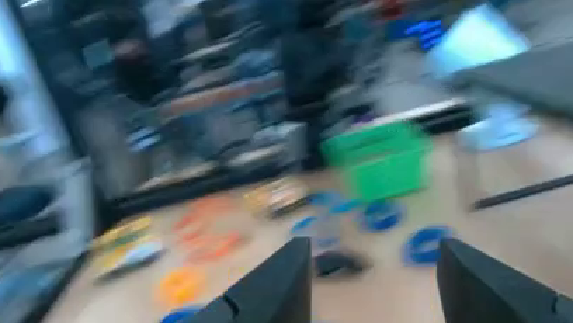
Query: depth of pixel (493, 202)
Result: Approximately 479 mm
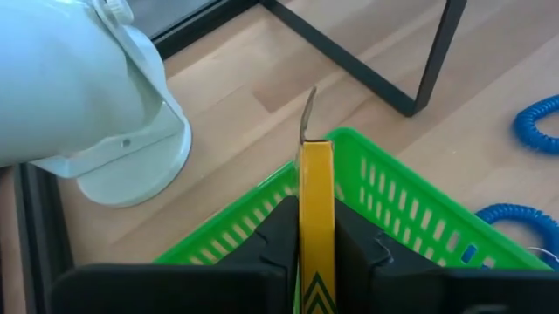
Query: depth of pixel (445, 98)
Result: Approximately 218 mm
